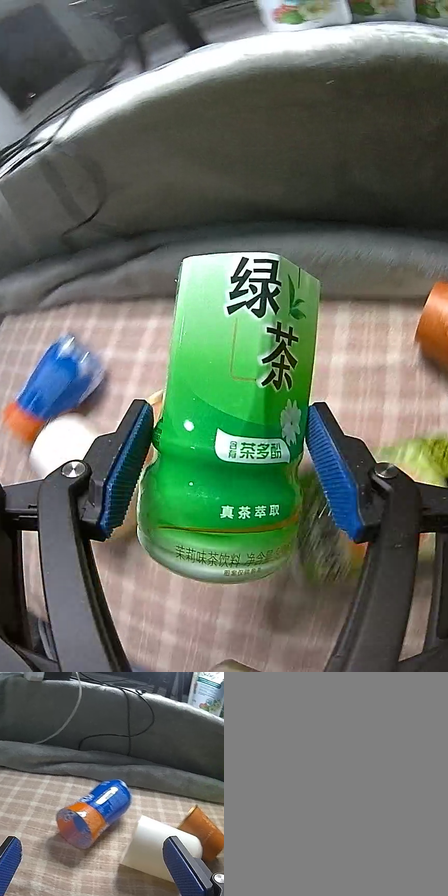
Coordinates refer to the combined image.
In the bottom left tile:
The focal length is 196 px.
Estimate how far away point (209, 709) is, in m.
0.46
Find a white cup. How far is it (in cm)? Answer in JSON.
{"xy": [156, 850], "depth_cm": 21.3}
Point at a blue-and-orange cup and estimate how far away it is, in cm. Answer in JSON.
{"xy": [93, 818], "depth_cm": 24.9}
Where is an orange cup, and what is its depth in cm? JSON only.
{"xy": [204, 834], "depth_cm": 25.7}
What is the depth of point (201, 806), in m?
0.41
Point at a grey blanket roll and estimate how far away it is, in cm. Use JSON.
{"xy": [96, 764], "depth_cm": 42.2}
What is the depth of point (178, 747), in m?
0.42
